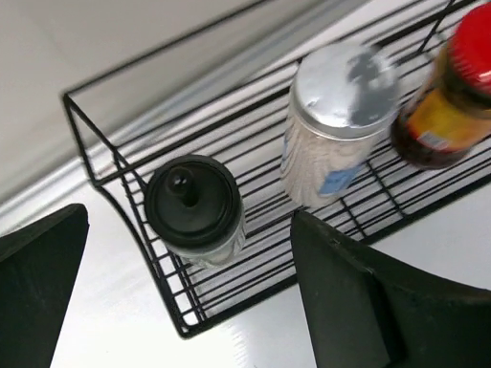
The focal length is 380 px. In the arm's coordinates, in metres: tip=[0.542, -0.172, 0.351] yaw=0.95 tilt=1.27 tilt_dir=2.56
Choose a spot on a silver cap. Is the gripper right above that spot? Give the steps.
Silver cap: at (345, 89)
Spot straight below the gripper: (233, 290)
Gap right in the image ≈ 0.080 m
Gap up in the image ≈ 0.079 m
Image right, in the arm's axes = (cos(yaw), sin(yaw)) = (cos(0.95), sin(0.95)) = (0.582, 0.813)
Image up, in the arm's axes = (-sin(yaw), cos(yaw)) = (-0.813, 0.582)
Move = gap right × image right + gap up × image up = 0.080 × (0.582, 0.813) + 0.079 × (-0.813, 0.582) = (-0.018, 0.111) m
New position = tip + move = (0.542, -0.172) + (-0.018, 0.111) = (0.524, -0.061) m
Distance to move = √((-0.018)² + 0.111²) = 0.112 m
Lined up (within 0.02 m)? 0.112 ≥ 0.02, so no
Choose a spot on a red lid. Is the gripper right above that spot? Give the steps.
Red lid: at (479, 43)
Spot straight below the gripper: (233, 290)
Gap right in the image ≈ 0.163 m
Gap up in the image ≈ 0.113 m
Image right, in the arm's axes = (cos(yaw), sin(yaw)) = (cos(0.95), sin(0.95)) = (0.582, 0.813)
Image up, in the arm's axes = (-sin(yaw), cos(yaw)) = (-0.813, 0.582)
Move = gap right × image right + gap up × image up = 0.163 × (0.582, 0.813) + 0.113 × (-0.813, 0.582) = (0.003, 0.198) m
New position = tip + move = (0.542, -0.172) + (0.003, 0.198) = (0.545, 0.026) m
Distance to move = √(0.003² + 0.198²) = 0.198 m
Lined up (within 0.02 m)? 0.198 ≥ 0.02, so no
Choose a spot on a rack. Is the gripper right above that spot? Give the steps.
Rack: at (247, 137)
Spot straight below the gripper: (233, 290)
Gap right in the image ≈ 0.024 m
Gap up in the image ≈ 0.202 m
Image right, in the arm's axes = (cos(yaw), sin(yaw)) = (cos(0.95), sin(0.95)) = (0.582, 0.813)
Image up, in the arm's axes = (-sin(yaw), cos(yaw)) = (-0.813, 0.582)
Move = gap right × image right + gap up × image up = 0.024 × (0.582, 0.813) + 0.202 × (-0.813, 0.582) = (-0.150, 0.137) m
New position = tip + move = (0.542, -0.172) + (-0.150, 0.137) = (0.392, -0.035) m
Distance to move = √((-0.150)² + 0.137²) = 0.203 m
Lined up (within 0.02 m)? 0.203 ≥ 0.02, so no
